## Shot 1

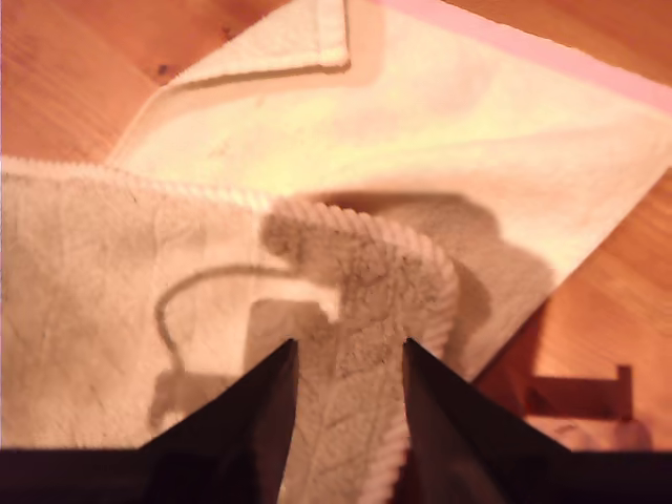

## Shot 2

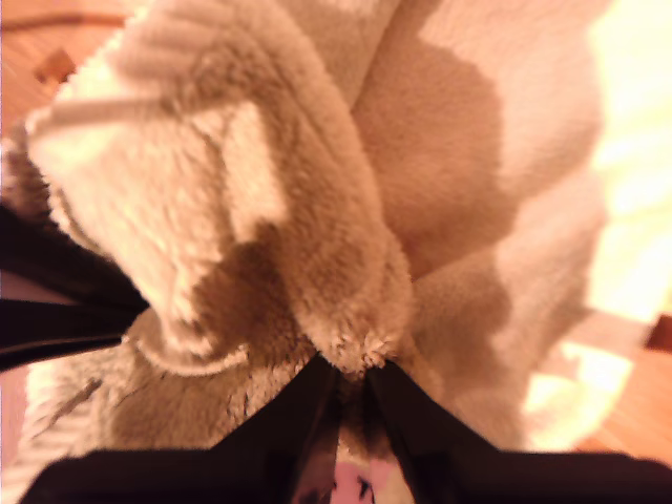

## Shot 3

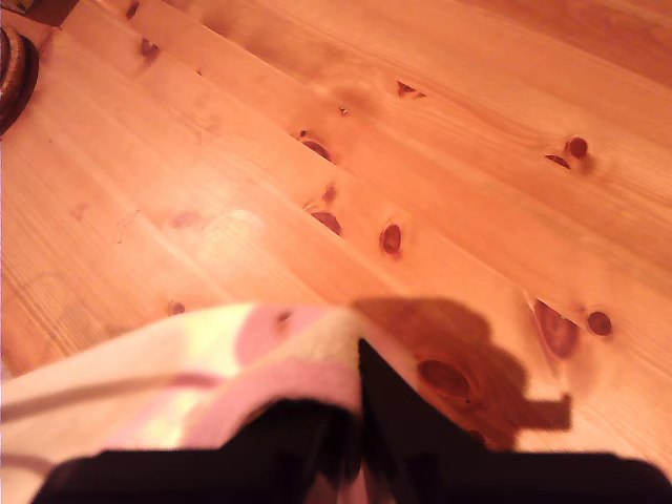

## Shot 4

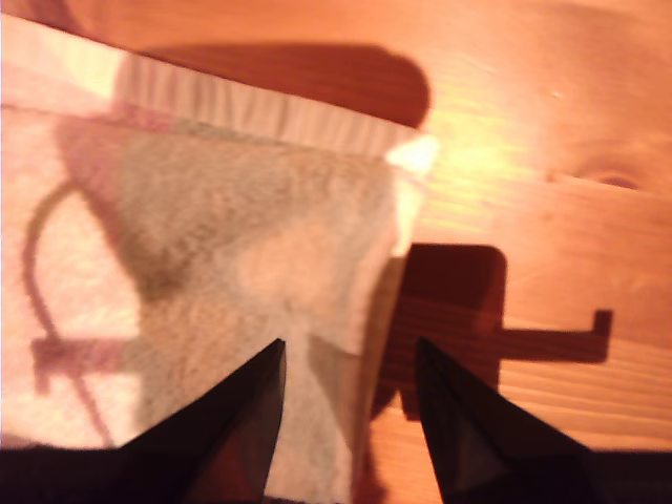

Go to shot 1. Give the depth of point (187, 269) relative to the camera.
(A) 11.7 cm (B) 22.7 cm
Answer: B
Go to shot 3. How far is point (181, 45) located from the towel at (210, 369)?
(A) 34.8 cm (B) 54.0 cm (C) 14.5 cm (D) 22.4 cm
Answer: A
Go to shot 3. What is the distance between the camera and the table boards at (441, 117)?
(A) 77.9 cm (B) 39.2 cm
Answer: B
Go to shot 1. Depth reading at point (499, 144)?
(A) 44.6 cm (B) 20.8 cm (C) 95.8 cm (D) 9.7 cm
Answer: B
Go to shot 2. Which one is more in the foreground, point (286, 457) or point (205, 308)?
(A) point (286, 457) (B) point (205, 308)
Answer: A
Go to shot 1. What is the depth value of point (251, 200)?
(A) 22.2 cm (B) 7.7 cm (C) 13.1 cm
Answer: A
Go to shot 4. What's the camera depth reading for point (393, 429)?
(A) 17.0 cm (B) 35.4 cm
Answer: A
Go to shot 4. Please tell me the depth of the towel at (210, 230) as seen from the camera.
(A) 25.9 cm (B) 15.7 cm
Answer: B
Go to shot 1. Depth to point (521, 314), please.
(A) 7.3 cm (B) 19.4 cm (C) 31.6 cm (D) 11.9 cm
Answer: B
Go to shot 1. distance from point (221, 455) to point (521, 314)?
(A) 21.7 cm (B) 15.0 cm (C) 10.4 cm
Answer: B
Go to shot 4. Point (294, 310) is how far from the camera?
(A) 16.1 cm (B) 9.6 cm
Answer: A
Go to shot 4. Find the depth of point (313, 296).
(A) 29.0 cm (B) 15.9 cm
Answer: B
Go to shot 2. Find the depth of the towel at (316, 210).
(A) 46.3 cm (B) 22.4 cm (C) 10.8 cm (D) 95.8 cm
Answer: C
